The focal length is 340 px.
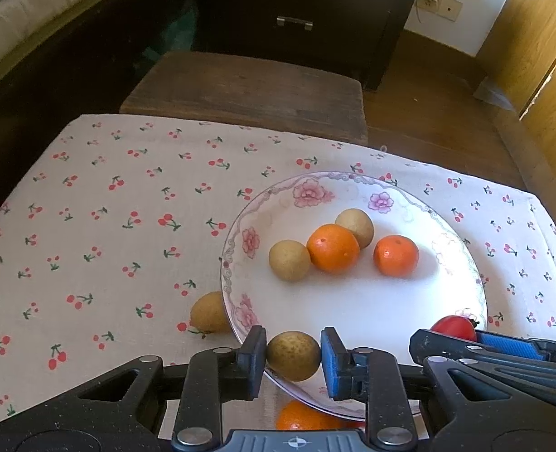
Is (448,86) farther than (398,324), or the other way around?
(448,86)

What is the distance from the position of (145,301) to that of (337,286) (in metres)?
0.130

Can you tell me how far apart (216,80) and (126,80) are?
10.82 inches

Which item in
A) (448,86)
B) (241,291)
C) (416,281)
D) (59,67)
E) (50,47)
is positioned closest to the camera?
(241,291)

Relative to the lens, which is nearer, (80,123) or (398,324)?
(398,324)

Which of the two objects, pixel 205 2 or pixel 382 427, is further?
pixel 205 2

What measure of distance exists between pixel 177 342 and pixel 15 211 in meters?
0.189

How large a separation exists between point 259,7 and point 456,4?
77.9 centimetres

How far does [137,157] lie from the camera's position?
0.289 metres

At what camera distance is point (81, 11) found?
1.108 feet

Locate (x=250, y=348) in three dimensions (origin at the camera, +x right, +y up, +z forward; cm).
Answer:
(-1.0, -4.3, 11.5)

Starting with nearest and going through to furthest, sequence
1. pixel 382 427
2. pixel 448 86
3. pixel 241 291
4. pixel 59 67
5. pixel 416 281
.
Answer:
pixel 382 427
pixel 241 291
pixel 416 281
pixel 59 67
pixel 448 86

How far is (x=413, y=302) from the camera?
0.227 meters

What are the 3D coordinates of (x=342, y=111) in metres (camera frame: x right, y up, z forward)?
(0.073, 0.134, 0.375)

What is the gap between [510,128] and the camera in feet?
2.894

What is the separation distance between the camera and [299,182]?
25.2 cm

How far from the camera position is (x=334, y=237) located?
219mm

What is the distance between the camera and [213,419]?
0.211 feet

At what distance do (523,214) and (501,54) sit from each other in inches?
38.97

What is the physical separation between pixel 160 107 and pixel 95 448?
0.347 metres

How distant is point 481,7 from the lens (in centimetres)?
91.0

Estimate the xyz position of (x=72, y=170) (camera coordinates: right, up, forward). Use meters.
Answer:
(-0.188, 0.055, 0.268)

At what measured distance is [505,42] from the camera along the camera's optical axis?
2.866ft
